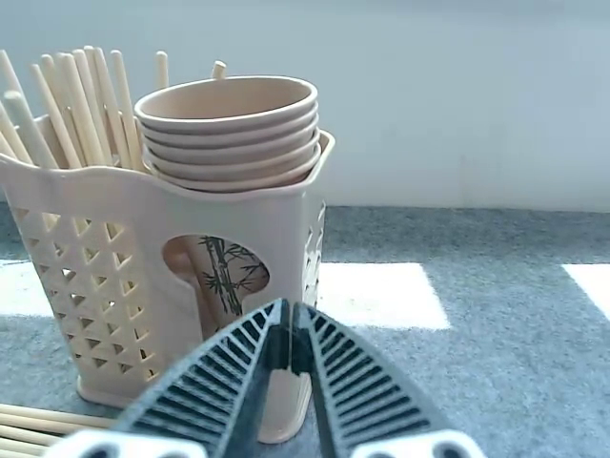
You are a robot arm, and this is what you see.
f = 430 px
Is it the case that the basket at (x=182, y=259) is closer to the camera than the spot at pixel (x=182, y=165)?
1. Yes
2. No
2
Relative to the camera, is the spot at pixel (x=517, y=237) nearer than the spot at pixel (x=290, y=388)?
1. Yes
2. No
2
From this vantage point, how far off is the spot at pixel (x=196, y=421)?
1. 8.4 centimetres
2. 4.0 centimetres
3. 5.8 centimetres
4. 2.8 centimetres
1
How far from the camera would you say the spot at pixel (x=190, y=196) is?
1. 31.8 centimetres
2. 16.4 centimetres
2
